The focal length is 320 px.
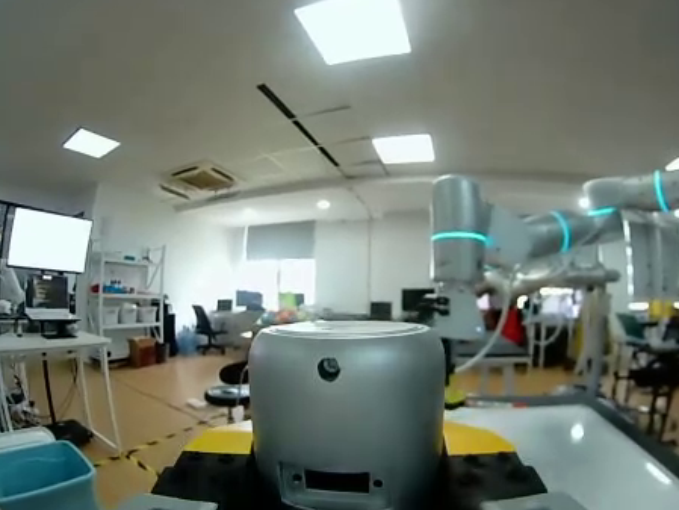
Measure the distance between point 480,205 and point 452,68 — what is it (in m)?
2.029

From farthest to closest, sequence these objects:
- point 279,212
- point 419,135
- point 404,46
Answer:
point 279,212, point 419,135, point 404,46

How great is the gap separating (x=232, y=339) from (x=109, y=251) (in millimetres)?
2483

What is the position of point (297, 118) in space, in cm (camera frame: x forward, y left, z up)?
(278.8, 40.1, 127.5)

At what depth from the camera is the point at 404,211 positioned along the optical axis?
494.7 centimetres

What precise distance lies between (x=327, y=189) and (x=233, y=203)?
5.135ft

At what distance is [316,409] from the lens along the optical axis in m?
0.063

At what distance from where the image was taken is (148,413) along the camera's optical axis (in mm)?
2072

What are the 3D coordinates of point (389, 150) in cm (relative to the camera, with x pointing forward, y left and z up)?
(334.6, -53.1, 114.7)

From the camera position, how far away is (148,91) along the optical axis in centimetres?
206.7

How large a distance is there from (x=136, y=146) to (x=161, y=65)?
1475 millimetres

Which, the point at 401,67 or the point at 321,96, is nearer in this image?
the point at 401,67

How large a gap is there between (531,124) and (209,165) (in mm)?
3613

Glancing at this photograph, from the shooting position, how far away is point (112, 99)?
202.6cm

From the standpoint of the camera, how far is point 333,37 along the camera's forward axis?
5.497ft

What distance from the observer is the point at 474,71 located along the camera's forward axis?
194.9 cm

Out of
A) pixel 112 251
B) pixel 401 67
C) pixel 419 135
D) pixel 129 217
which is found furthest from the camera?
pixel 129 217

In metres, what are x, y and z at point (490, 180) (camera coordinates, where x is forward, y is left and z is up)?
(3.627, -1.868, 0.965)

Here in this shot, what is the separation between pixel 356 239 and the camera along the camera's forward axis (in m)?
5.070

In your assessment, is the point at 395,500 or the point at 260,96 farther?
the point at 260,96

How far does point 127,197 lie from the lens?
4117 mm

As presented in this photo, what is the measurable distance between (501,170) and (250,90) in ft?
9.904

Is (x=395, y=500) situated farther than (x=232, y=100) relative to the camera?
No
